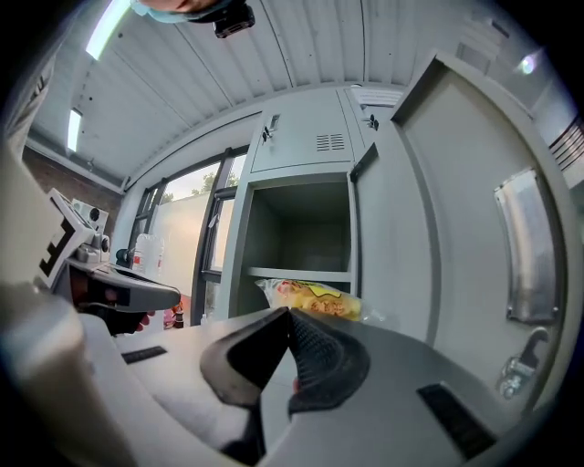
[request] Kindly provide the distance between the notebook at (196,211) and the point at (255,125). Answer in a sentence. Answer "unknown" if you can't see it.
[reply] unknown
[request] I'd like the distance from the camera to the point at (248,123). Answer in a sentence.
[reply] The image puts the point at (248,123) at a depth of 47.0 in.
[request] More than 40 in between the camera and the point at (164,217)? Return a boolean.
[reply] true
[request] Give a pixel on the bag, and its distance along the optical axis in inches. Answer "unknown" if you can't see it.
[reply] (315,299), 4.8 in
